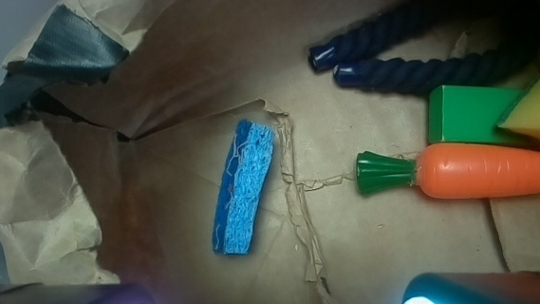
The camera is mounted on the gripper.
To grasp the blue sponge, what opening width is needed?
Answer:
0.021 metres
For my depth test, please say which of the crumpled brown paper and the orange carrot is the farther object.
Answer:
the crumpled brown paper
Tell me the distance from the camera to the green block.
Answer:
0.155 metres
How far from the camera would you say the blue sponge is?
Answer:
0.160 metres
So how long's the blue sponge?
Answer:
0.069 metres
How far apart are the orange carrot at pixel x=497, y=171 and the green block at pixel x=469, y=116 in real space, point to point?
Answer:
0.031 metres
